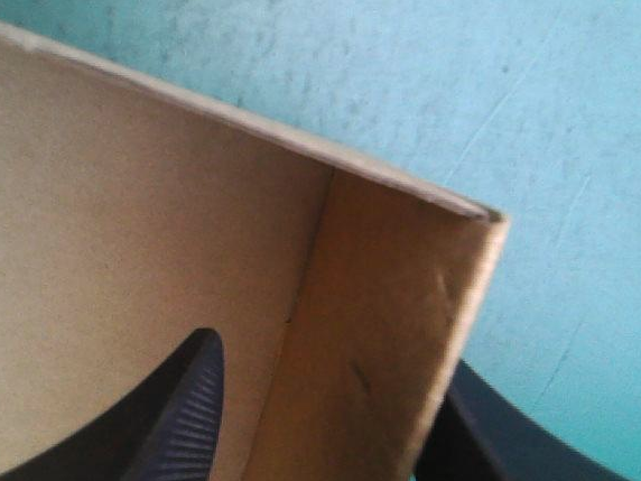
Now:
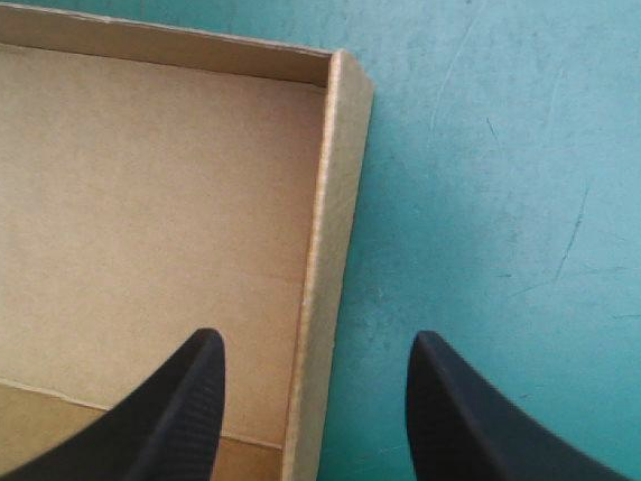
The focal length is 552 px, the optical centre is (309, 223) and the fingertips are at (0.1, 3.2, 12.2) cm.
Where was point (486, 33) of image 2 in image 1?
[516, 115]
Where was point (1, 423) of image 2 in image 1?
out of view
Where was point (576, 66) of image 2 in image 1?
[602, 178]
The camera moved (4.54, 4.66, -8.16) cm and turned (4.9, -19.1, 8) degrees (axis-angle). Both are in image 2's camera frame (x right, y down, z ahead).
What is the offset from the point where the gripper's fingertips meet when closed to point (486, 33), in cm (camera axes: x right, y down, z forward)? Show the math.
Match in image 1: (516, 115)
Lens distortion: small
Corrected for the turn = (516, 115) rotated by (-4.9, 19.1, -8) degrees = (741, 99)
Shift in x = 741 - 486 = 255 px
Pixels from centre = 741 - 309 = 432 px
Depth = (focal length * move right - pixels from centre * move ahead) / shift = (552 * 4.54 - 432 * (-8.16)) / 255 = (2506.08 - (-3525.12)) / 255 = 6031.2 / 255 = 23.7 cm
Right of the camera = (x - centre x) * depth / focal length = (486 - 309) * 23.7 / 552 = 7.6 cm
Down from the camera = (y - centre y) * depth / focal length = (33 - 223) * 23.7 / 552 = -8.2 cm
Offset = (right, down, depth) - fingertips = (7.6, -8.2, 23.7) - (0.1, 3.2, 12.2) = (7.5, -11.4, 11.5) cm
If I closed now, would that point be between the fingertips? no
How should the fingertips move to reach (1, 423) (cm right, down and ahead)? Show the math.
Match in image 1: out of view, so can't triangulate
Depth: about 26.7 cm
Right of the camera: about -14.7 cm
Down from the camera: about 9.5 cm
Offset = (right, down, depth) - fingertips = (-14.7, 9.5, 26.7) - (0.1, 3.2, 12.2) = (-14.8, 6.3, 14.5) cm
If I closed now, would that point be between the fingertips? no
